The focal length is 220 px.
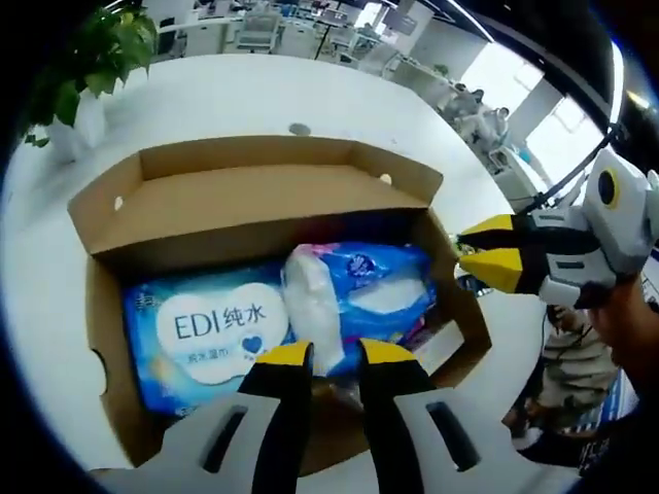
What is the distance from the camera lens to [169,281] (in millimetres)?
132

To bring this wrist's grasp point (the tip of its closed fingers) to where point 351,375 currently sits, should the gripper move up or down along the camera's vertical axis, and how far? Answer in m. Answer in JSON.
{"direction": "down", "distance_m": 0.045}

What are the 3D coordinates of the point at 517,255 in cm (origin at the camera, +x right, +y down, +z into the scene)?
(11.8, 0.7, 10.6)

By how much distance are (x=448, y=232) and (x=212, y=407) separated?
0.383 metres

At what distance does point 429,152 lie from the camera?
47.9 cm

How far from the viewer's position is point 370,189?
213mm

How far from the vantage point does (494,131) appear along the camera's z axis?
2.465 meters

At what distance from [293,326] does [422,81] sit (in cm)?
435.3

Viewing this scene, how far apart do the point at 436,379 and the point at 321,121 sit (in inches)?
17.08

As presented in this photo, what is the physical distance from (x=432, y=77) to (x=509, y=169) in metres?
2.442

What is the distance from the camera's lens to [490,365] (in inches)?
9.45

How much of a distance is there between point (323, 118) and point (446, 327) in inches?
16.10

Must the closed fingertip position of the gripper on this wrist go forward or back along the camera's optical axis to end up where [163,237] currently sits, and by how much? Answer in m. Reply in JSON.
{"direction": "back", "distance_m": 0.024}

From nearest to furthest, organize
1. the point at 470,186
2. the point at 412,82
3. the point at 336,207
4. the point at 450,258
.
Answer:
the point at 336,207, the point at 450,258, the point at 470,186, the point at 412,82

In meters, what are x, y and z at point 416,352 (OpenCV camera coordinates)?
(0.062, 0.084, 0.148)

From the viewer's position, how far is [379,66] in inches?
68.72

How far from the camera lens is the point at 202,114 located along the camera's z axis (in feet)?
0.925

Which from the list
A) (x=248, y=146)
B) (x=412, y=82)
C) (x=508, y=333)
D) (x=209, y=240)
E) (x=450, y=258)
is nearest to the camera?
(x=209, y=240)

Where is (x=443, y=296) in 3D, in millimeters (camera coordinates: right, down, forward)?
(104, 51, 192)

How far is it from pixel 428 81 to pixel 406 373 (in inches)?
170.20

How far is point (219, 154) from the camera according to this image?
0.213 m

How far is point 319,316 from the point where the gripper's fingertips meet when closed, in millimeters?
17

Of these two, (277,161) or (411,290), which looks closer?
(411,290)

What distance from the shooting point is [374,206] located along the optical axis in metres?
0.172

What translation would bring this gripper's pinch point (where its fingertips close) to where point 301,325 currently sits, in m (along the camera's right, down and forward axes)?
(-0.024, 0.008, 0.024)

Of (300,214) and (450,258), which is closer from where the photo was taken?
(300,214)

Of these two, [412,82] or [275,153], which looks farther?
[412,82]
